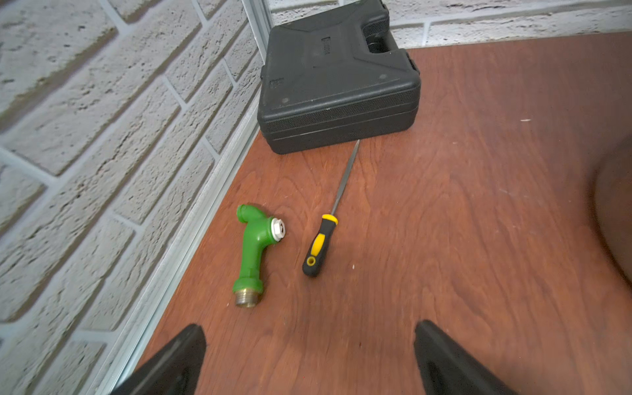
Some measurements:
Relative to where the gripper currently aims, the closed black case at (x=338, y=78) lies 3 centimeters right and 9 centimeters up.
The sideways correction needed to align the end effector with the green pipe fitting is 6 centimeters left.
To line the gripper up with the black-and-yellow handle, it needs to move 1 centimeter right.
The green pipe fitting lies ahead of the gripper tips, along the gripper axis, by 12 centimeters.
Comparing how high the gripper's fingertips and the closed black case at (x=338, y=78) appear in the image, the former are lower.
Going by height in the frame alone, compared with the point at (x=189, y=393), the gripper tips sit higher.
